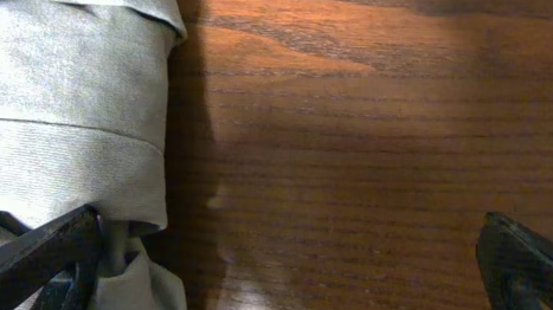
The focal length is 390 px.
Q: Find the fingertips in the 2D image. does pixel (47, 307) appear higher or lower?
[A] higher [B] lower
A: B
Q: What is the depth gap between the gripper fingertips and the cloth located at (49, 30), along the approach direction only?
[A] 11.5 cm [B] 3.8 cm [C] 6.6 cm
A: B
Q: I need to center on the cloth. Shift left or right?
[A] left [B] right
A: A
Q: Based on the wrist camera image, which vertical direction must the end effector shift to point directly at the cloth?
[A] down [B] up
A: B
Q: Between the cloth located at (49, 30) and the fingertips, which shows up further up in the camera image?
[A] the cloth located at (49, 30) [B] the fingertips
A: A
